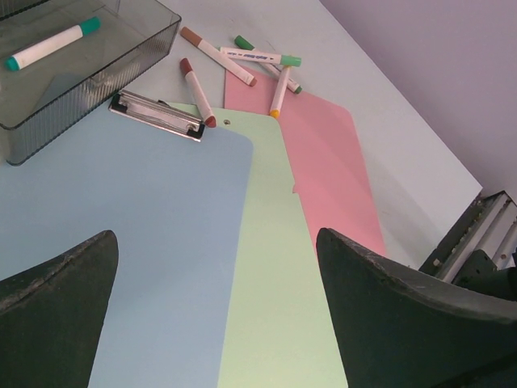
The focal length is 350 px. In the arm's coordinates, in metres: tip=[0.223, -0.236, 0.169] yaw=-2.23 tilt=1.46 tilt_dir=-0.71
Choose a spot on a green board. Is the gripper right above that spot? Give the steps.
Green board: at (280, 352)
Going straight down, the gripper lands at: (136, 316)
Gap right in the picture ≈ 0.129 m
Gap up in the picture ≈ -0.018 m
Picture right, in the arm's axes = (cos(yaw), sin(yaw)) = (cos(-2.23), sin(-2.23)) = (-0.612, -0.790)
Picture up, in the arm's axes = (-sin(yaw), cos(yaw)) = (0.790, -0.612)
Move = gap right × picture right + gap up × picture up = 0.129 × (-0.612, -0.790) + (-0.018) × (0.790, -0.612) = (-0.093, -0.091) m
Target = tip + move = (0.223, -0.236) + (-0.093, -0.091) = (0.130, -0.327) m
Distance to move = √((-0.093)² + (-0.091)²) = 0.130 m
Lined up (within 0.02 m)? 0.130 ≥ 0.02, so no
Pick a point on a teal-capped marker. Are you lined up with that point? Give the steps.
Teal-capped marker: at (23, 58)
Going straight down, the gripper lands at: (136, 316)
Gap right in the picture ≈ -0.139 m
Gap up in the picture ≈ 0.220 m
Picture right, in the arm's axes = (cos(yaw), sin(yaw)) = (cos(-2.23), sin(-2.23)) = (-0.612, -0.790)
Picture up, in the arm's axes = (-sin(yaw), cos(yaw)) = (0.790, -0.612)
Move = gap right × picture right + gap up × picture up = -0.139 × (-0.612, -0.790) + 0.220 × (0.790, -0.612) = (0.259, -0.025) m
Target = tip + move = (0.223, -0.236) + (0.259, -0.025) = (0.482, -0.261) m
Distance to move = √(0.259² + (-0.025)²) = 0.260 m
Lined up (within 0.02 m)? 0.260 ≥ 0.02, so no
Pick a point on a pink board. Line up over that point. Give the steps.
Pink board: at (332, 189)
Going straight down, the gripper lands at: (136, 316)
Gap right in the picture ≈ 0.225 m
Gap up in the picture ≈ 0.175 m
Picture right, in the arm's axes = (cos(yaw), sin(yaw)) = (cos(-2.23), sin(-2.23)) = (-0.612, -0.790)
Picture up, in the arm's axes = (-sin(yaw), cos(yaw)) = (0.790, -0.612)
Move = gap right × picture right + gap up × picture up = 0.225 × (-0.612, -0.790) + 0.175 × (0.790, -0.612) = (0.001, -0.285) m
Target = tip + move = (0.223, -0.236) + (0.001, -0.285) = (0.224, -0.521) m
Distance to move = √(0.001² + (-0.285)²) = 0.285 m
Lined up before the move (within 0.02 m)? 0.285 ≥ 0.02, so no
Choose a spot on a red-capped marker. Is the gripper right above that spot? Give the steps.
Red-capped marker: at (187, 70)
Going straight down, the gripper lands at: (136, 316)
Gap right in the picture ≈ 0.024 m
Gap up in the picture ≈ 0.291 m
Picture right, in the arm's axes = (cos(yaw), sin(yaw)) = (cos(-2.23), sin(-2.23)) = (-0.612, -0.790)
Picture up, in the arm's axes = (-sin(yaw), cos(yaw)) = (0.790, -0.612)
Move = gap right × picture right + gap up × picture up = 0.024 × (-0.612, -0.790) + 0.291 × (0.790, -0.612) = (0.215, -0.197) m
Target = tip + move = (0.223, -0.236) + (0.215, -0.197) = (0.438, -0.433) m
Distance to move = √(0.215² + (-0.197)²) = 0.292 m
Lined up (within 0.02 m)? 0.292 ≥ 0.02, so no
